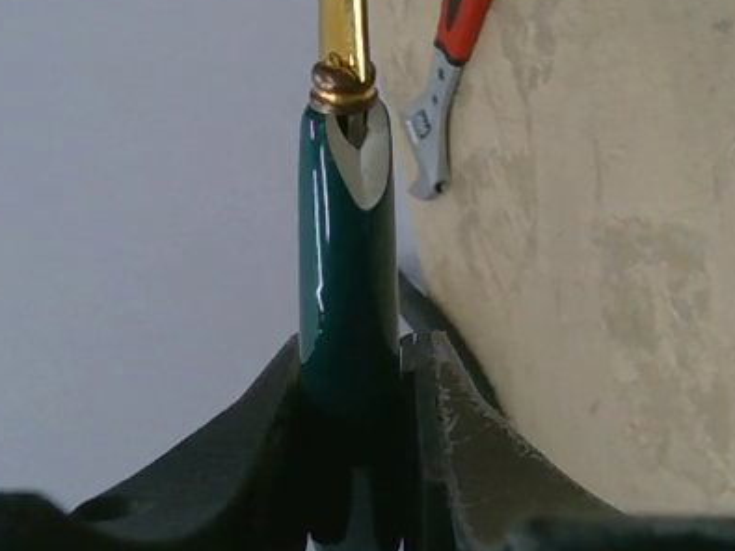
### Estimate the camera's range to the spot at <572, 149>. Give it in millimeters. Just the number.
435

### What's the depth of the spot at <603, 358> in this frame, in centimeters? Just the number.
45.5

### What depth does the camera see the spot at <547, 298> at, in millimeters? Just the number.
489

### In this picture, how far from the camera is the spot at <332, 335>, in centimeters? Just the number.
10.7

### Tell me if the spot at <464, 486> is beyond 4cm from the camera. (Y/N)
Y

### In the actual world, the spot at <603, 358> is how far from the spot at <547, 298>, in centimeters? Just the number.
5.3

